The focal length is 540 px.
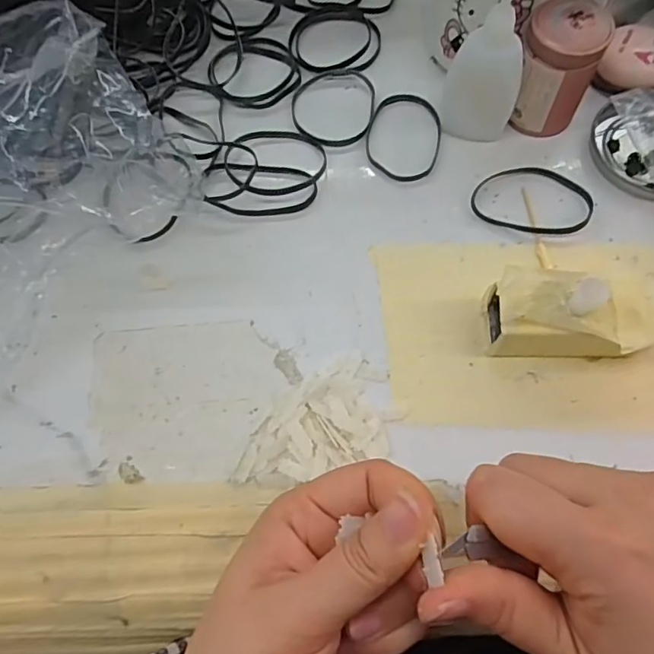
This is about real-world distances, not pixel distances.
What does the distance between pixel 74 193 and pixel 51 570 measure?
0.217 meters

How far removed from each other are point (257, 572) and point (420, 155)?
0.866 feet

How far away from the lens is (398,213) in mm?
334

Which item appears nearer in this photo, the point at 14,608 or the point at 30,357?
the point at 14,608

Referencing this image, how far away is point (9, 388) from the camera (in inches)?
11.86

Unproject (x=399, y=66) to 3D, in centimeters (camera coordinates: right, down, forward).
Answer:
(5.2, -18.8, 39.3)

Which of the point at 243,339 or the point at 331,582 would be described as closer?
the point at 331,582

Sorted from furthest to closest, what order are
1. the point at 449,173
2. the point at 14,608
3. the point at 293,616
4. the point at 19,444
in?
the point at 449,173 > the point at 19,444 > the point at 14,608 > the point at 293,616

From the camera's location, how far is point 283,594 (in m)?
0.176

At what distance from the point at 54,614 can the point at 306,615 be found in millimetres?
148

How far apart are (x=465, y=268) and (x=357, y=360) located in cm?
8.5

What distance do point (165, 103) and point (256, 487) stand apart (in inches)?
10.41

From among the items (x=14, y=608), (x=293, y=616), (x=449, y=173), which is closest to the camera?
(x=293, y=616)

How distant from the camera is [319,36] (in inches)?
15.35

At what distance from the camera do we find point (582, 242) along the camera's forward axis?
1.047 ft

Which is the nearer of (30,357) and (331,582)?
(331,582)

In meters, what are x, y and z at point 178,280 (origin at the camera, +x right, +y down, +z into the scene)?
(-0.088, -0.028, 0.322)

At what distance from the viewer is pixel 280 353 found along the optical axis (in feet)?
0.990

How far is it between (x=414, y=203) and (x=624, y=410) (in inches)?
6.50

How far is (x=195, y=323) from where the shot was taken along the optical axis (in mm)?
311

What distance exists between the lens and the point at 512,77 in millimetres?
317

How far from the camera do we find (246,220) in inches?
13.13

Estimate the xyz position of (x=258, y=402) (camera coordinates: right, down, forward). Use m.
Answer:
(-0.037, 0.040, 0.291)
